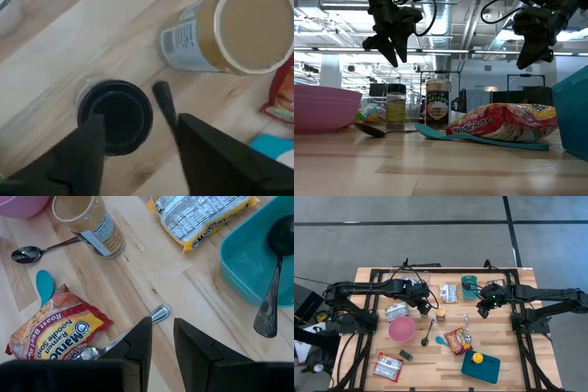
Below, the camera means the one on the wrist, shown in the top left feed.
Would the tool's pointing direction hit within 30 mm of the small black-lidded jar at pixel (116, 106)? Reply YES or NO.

YES

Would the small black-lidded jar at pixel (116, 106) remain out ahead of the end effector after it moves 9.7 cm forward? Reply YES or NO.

NO

